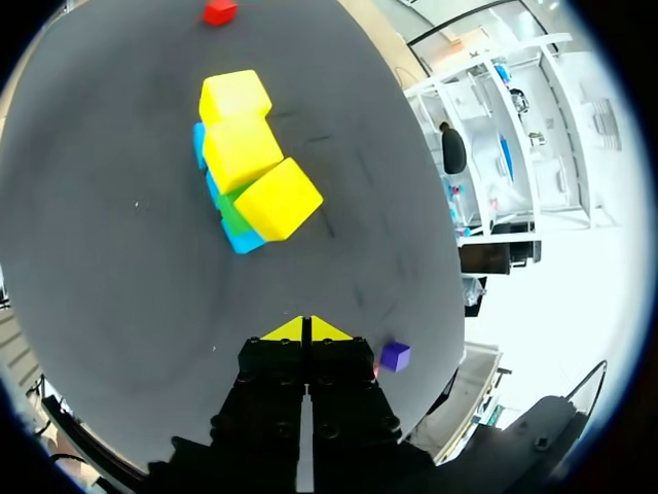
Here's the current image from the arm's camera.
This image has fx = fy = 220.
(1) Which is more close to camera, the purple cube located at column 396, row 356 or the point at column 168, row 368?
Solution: Should be the point at column 168, row 368.
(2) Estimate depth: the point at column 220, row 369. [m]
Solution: I'd say 0.157 metres.
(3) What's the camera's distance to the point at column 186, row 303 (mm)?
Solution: Its depth is about 149 millimetres.
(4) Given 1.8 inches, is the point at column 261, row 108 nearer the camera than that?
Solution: no
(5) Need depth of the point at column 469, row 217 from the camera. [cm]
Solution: The depth is 134.4 centimetres.
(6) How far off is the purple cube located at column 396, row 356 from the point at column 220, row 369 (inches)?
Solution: I get 8.4 inches.
